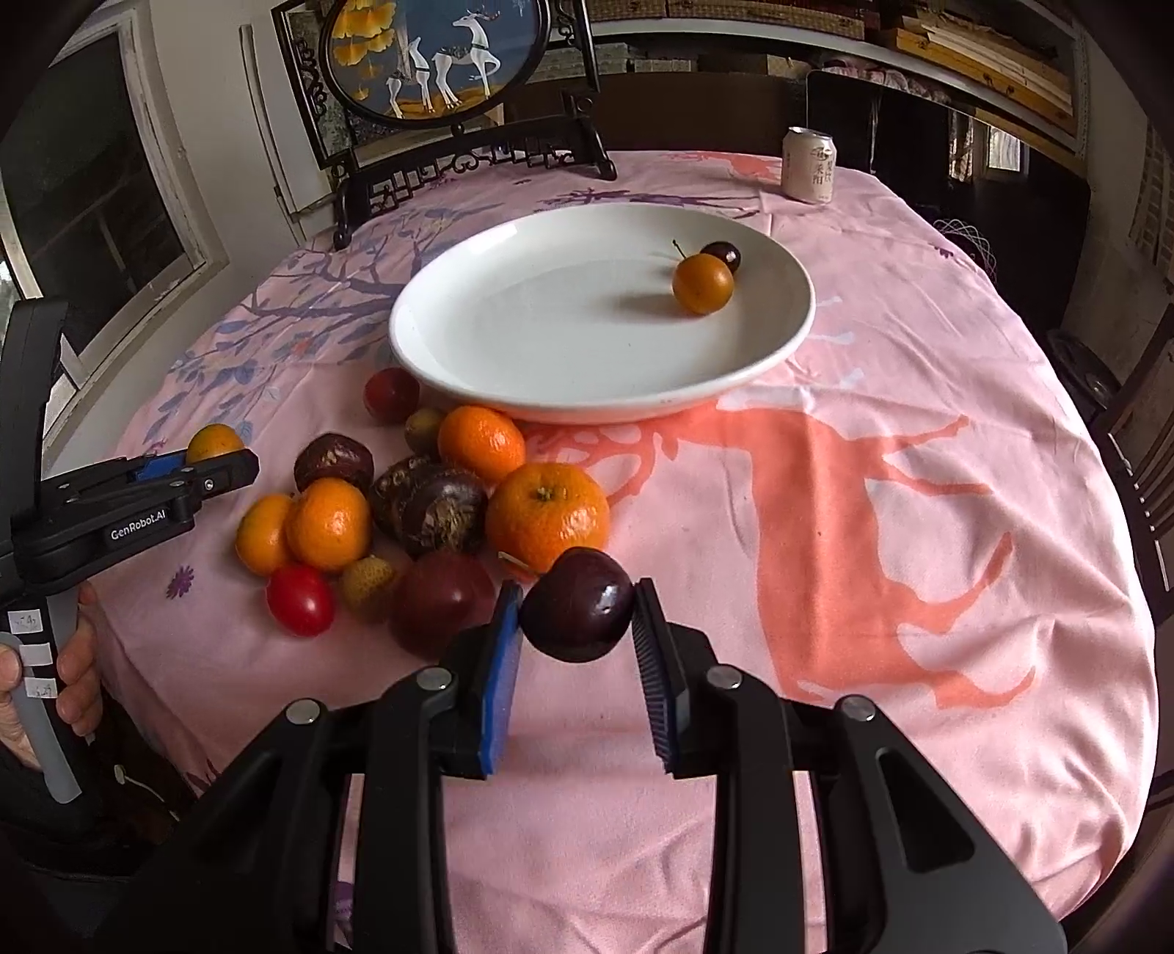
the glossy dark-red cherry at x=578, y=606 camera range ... 11 cm
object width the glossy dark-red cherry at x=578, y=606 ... 3 cm
